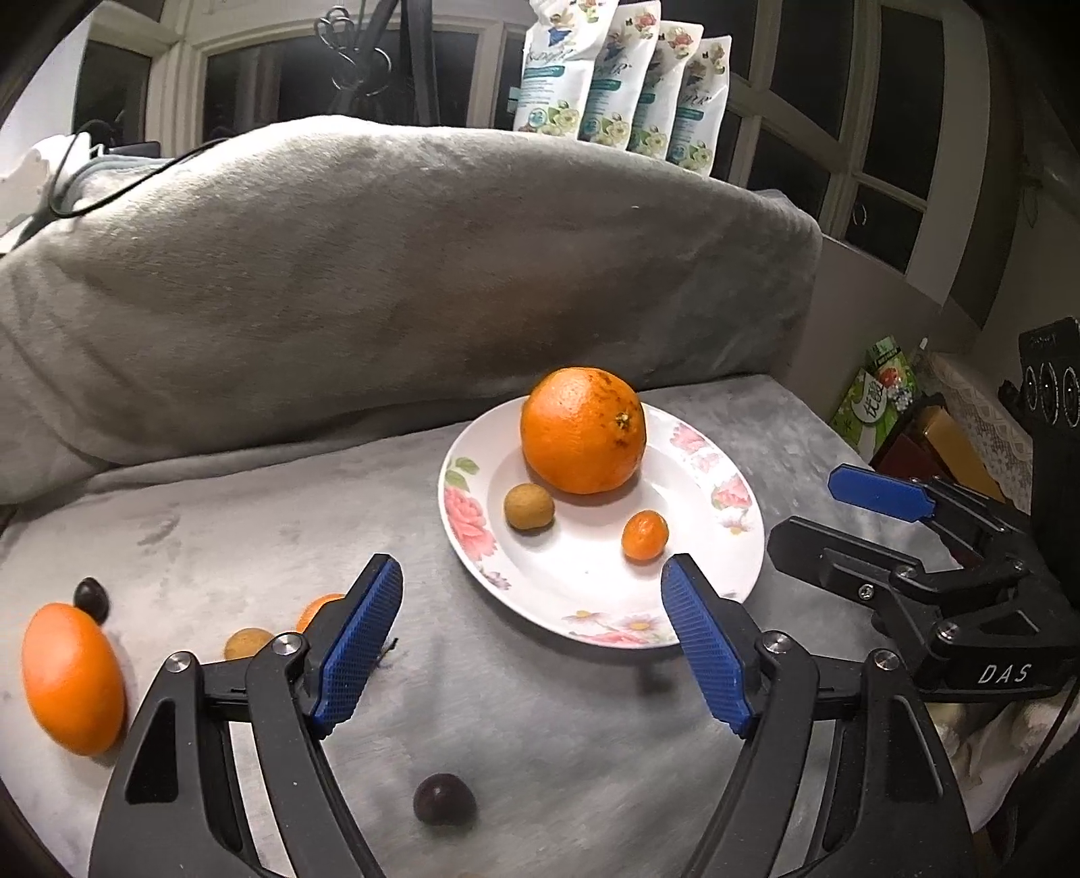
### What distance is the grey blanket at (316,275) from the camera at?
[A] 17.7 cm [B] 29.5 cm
[A] 17.7 cm

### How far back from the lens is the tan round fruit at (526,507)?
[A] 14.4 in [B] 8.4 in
[B] 8.4 in

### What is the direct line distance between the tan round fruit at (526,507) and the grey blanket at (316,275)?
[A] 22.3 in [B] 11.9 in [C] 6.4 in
[C] 6.4 in

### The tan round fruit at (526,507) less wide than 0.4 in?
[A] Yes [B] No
[B] No

